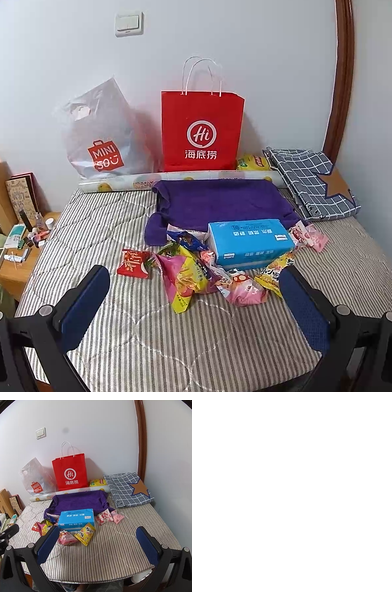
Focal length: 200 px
### In three-dimensional space, how far apart are the snack packets at (198, 274) and the blue tissue box at (249, 242) (millimeters)? Tell me briefly.
Around 112 millimetres, point to point.

### Depth reading at the blue tissue box at (249, 242) (millimeters)? Tell me briefly.
Maybe 339 millimetres.

### For this image, determine the depth of the red paper bag at (202, 132). Use millimeters. Tell me briefly.
Roughly 563 millimetres.

### Compared with point (106, 104), is point (50, 276) closer to the camera?
yes

### From this vantage point, how far off is the snack packets at (198, 274) (millimeters)? Tell me briefly.
That's 281 millimetres.

